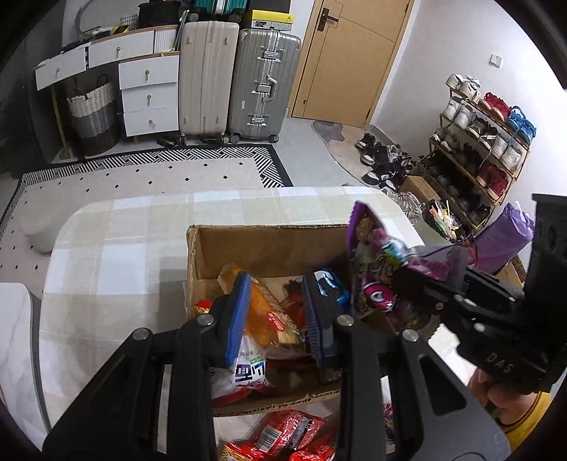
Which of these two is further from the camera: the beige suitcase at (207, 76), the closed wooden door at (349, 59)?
The closed wooden door is more distant.

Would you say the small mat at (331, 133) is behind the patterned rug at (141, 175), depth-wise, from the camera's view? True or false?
True

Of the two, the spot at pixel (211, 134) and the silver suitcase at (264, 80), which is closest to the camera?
The silver suitcase at (264, 80) is closest.

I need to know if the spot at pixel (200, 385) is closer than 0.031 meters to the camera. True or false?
False

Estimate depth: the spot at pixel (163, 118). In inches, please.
Estimated at 40.0 inches.

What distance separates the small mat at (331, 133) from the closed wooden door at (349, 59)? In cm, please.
My estimate is 77.1 centimeters.

